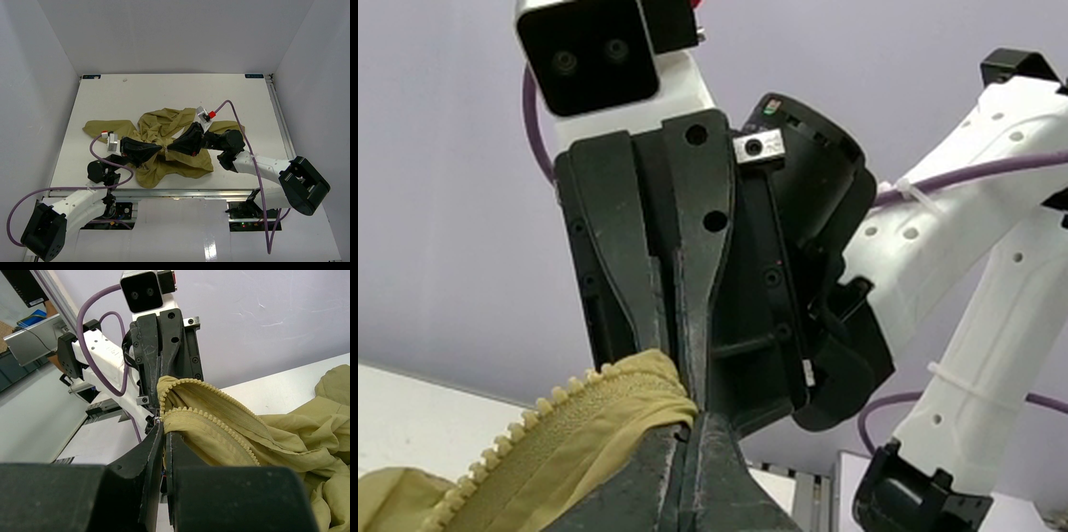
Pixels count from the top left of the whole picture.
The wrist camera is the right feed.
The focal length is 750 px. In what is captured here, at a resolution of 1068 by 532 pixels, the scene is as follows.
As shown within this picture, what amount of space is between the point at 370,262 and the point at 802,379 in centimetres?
76.4

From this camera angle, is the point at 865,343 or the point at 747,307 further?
the point at 865,343

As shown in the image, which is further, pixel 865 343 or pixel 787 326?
pixel 865 343

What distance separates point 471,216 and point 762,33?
36.9 centimetres

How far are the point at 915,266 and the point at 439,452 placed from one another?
0.49m

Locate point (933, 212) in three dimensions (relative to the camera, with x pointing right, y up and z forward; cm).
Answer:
(11.6, 2.7, 39.8)

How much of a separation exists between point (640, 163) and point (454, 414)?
1.955 ft

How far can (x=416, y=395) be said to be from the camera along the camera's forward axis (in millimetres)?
778

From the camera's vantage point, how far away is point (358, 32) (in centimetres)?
82.5

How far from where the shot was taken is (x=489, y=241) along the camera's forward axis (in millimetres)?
847

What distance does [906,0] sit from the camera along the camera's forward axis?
2.429 feet

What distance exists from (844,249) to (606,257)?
7.80 inches

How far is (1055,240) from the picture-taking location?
468 mm

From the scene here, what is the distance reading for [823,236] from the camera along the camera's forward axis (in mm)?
342

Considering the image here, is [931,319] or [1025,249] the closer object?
[1025,249]

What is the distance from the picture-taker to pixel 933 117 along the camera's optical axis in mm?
756

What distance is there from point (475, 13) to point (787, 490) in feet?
1.92

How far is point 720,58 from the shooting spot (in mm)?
775

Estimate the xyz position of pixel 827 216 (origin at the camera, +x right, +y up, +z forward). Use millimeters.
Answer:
(51, 21, 338)

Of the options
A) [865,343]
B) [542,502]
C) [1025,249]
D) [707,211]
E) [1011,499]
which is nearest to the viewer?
[542,502]

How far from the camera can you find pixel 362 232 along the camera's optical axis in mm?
869

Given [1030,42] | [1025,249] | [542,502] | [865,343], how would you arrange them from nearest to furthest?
[542,502]
[865,343]
[1025,249]
[1030,42]

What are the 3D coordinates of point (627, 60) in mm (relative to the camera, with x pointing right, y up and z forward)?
(-29, 69, 263)
